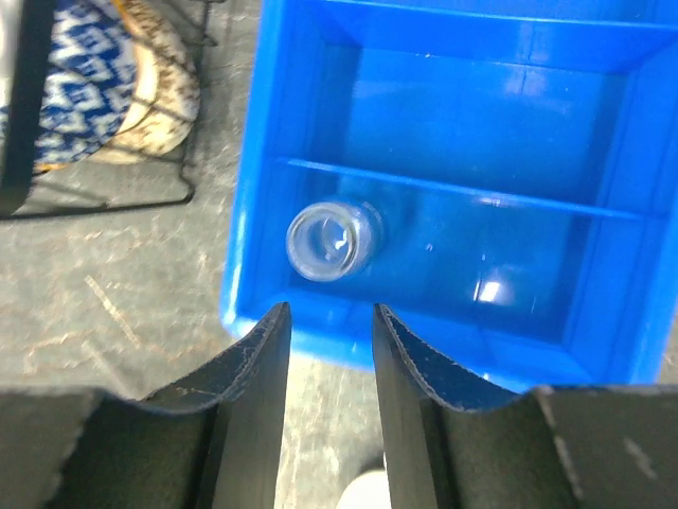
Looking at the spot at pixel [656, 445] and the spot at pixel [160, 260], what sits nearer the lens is the spot at pixel [656, 445].
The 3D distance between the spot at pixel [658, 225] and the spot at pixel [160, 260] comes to 11.8 inches.
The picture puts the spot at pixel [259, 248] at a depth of 8.5 inches.
